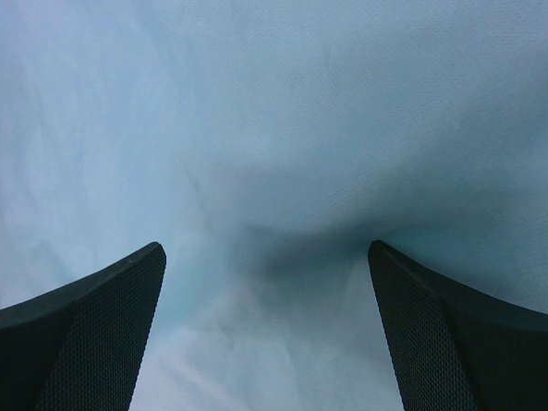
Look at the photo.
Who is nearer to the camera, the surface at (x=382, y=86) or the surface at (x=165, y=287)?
surface at (x=382, y=86)

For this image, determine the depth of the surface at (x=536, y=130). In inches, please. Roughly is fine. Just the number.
5

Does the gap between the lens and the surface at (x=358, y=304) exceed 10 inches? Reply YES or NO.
NO

